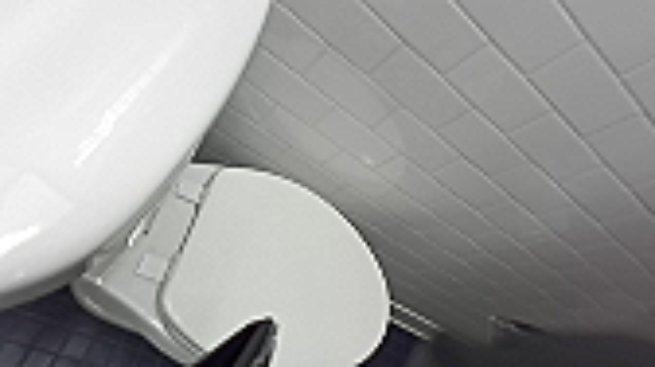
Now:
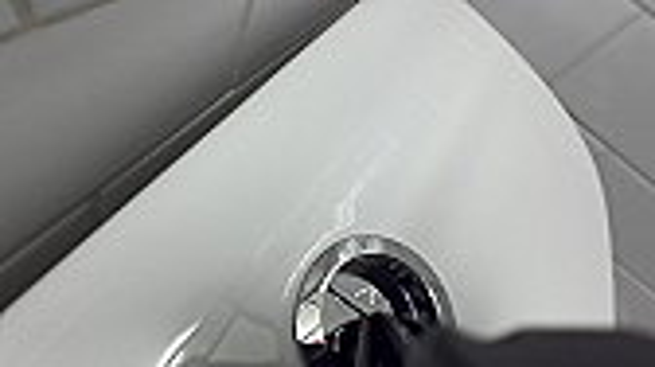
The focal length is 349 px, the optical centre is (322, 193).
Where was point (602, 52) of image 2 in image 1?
out of view
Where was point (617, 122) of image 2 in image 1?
out of view
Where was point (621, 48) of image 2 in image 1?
out of view
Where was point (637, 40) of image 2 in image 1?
out of view
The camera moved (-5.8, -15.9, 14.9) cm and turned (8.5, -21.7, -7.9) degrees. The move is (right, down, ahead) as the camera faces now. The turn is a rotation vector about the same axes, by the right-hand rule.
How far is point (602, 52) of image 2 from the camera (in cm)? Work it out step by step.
Match in image 1: out of view, so can't triangulate
Depth by eye ≈ 26.7 cm
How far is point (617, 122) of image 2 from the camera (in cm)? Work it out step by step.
Match in image 1: out of view, so can't triangulate
Depth by eye ≈ 28.5 cm
